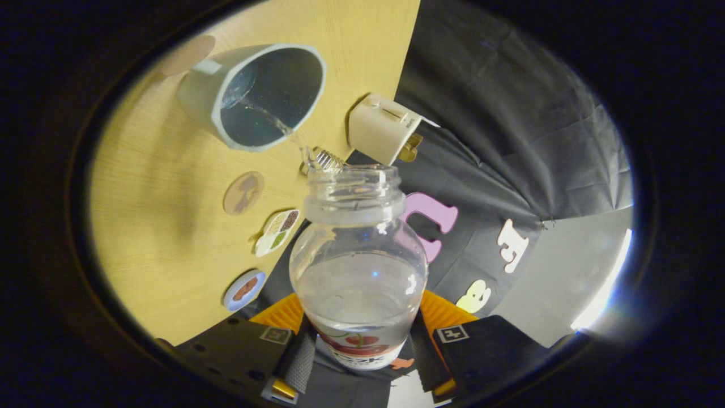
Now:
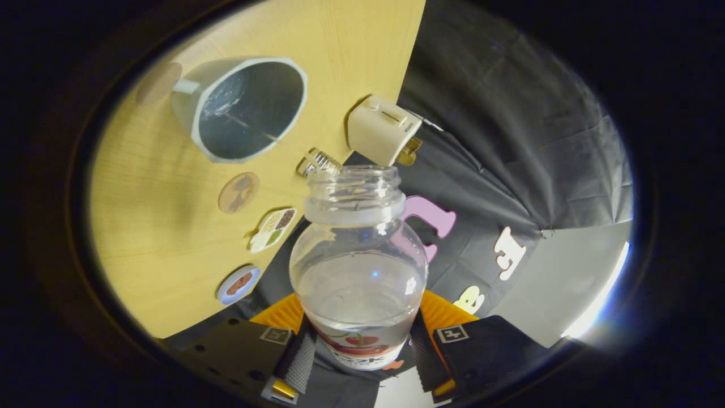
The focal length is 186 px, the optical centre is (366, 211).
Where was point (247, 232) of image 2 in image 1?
[252, 235]
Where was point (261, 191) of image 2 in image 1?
[266, 192]
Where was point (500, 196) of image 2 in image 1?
[500, 190]
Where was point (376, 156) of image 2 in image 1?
[378, 153]
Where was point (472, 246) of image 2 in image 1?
[475, 240]
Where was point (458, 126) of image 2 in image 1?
[455, 122]
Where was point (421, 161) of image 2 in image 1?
[421, 157]
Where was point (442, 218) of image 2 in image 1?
[444, 213]
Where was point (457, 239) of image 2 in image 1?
[461, 234]
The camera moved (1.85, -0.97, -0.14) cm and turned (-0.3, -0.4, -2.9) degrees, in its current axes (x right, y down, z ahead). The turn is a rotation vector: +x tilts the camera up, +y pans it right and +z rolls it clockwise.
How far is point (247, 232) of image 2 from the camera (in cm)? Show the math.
Same point in image 1: (252, 235)
Lens distortion: too large to triangulate
Estimated depth ≈ 39.7 cm
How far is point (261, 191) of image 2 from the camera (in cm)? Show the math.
Same point in image 1: (266, 192)
Lens distortion: too large to triangulate
Estimated depth ≈ 34.0 cm
